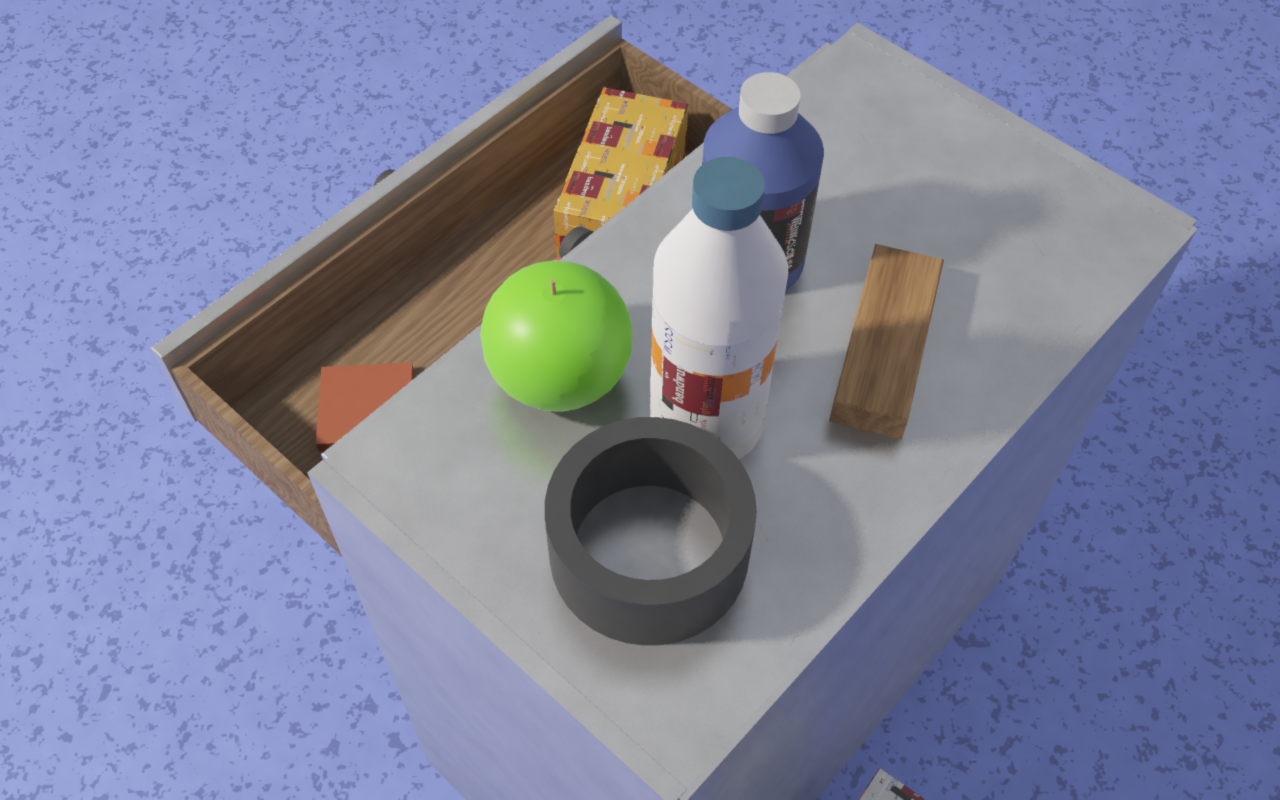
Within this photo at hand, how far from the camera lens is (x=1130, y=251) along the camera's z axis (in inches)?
30.07

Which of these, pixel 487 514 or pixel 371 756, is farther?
pixel 371 756

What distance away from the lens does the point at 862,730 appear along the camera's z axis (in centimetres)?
102.3

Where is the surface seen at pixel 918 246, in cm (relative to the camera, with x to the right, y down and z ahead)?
(16.4, -9.0, 76.5)

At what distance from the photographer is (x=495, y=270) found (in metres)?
0.990

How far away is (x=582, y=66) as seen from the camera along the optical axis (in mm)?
1019

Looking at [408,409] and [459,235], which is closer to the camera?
[408,409]

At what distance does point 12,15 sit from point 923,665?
130.7cm

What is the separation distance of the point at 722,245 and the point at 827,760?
52.8 cm

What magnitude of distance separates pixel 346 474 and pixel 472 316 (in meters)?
0.306

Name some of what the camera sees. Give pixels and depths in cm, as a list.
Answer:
- bottle [718,308]: 57.1 cm
- block [887,342]: 70.1 cm

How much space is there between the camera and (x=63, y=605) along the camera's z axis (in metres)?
1.157

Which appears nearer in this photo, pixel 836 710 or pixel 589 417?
pixel 589 417

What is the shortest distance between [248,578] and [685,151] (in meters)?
0.548

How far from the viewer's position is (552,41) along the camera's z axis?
5.115 ft

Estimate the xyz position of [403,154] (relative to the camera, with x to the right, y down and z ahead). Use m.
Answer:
(-0.265, -0.275, 1.457)

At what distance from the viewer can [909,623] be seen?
2.755ft

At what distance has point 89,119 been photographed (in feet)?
4.866
